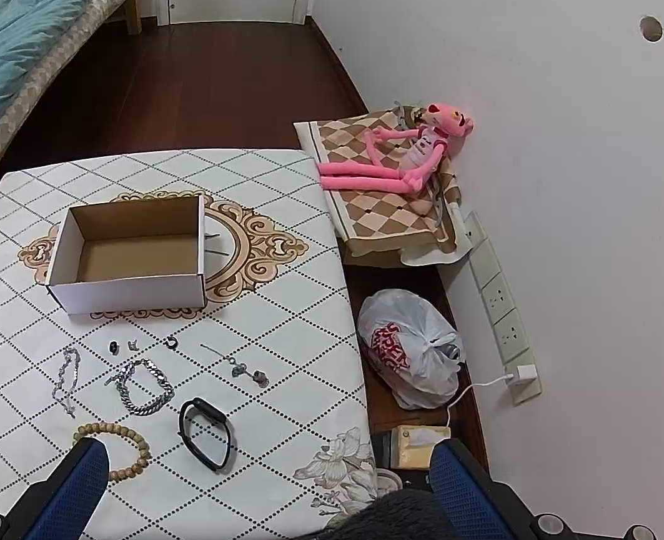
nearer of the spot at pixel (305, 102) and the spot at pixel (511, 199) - The spot at pixel (511, 199).
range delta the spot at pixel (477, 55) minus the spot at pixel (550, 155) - 15cm.
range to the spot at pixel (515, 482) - 68cm.
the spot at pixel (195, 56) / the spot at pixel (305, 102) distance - 71cm.
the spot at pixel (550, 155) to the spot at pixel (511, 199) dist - 14cm.
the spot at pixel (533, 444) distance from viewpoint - 65cm.
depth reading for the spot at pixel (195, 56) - 173cm.
